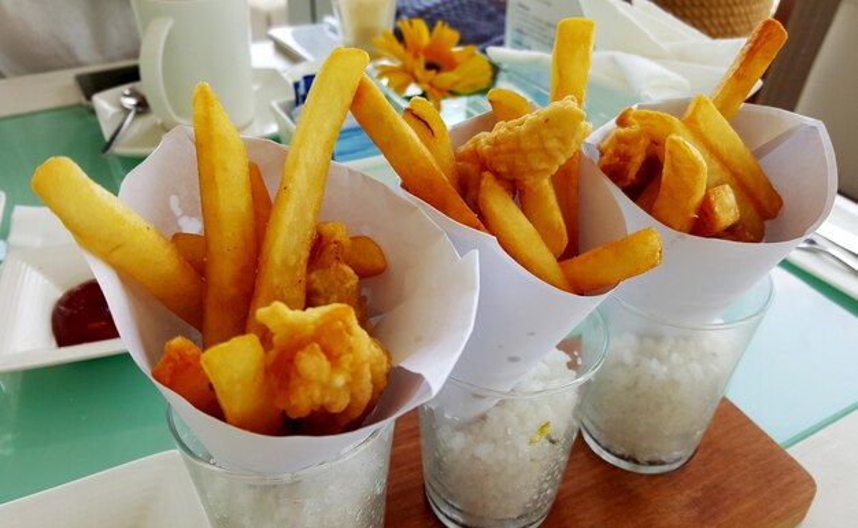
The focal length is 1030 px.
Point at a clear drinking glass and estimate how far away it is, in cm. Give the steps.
Pixel: (664, 381)
Edges: (598, 454), (766, 276)
Span in pixels = √((766 − 598)² + (454 − 276)²) = 245 px
Actual span ≈ 10.5 cm
Depth = focal length × actual span / span in pixels = 1030 × 10.5 / 245 = 44.1 cm
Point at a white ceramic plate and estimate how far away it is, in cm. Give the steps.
Pixel: (154, 130)
Edges: (102, 128), (291, 92)
Span in pixels = √((291 − 102)² + (128 − 92)²) = 192 px
Actual span ≈ 12.9 cm
Depth = focal length × actual span / span in pixels = 1030 × 12.9 / 192 = 69.2 cm
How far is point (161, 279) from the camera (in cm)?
34.0
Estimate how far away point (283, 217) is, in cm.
34.0
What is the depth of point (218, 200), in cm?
33.9
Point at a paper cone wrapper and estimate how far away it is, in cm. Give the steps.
Pixel: (395, 295)
Edges: (88, 257), (469, 333)
Span in pixels = √((469 − 88)² + (333 − 257)²) = 389 px
Actual span ≈ 13.3 cm
Depth = focal length × actual span / span in pixels = 1030 × 13.3 / 389 = 35.2 cm
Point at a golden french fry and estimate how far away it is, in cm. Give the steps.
Pixel: (304, 183)
Edges: (261, 333), (346, 48)
Span in pixels = √((346 − 261)² + (333 − 48)²) = 297 px
Actual span ≈ 9.9 cm
Depth = focal length × actual span / span in pixels = 1030 × 9.9 / 297 = 34.3 cm
